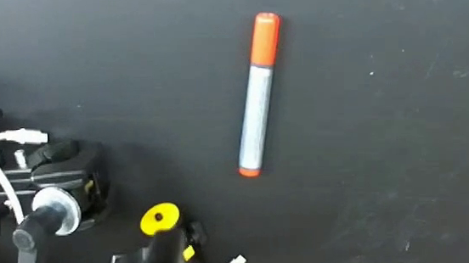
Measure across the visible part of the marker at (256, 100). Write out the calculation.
Actual size: about 13.5 cm
Opposite edges: (247, 176), (268, 12)
Apparent size = sqrt((268 - 247)^2 + (176 - 12)^2) = 165 px
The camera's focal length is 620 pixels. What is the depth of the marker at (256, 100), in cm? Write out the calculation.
Distance = focal length * actual size / apparent size = 620 * 13.5 / 165 = 50.7 cm
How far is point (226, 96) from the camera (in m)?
0.504
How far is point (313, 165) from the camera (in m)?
0.524
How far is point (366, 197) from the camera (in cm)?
53.4
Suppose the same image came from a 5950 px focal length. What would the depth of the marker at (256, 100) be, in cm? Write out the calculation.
Distance = focal length * actual size / apparent size = 5950 * 13.5 / 165 = 486.8 cm
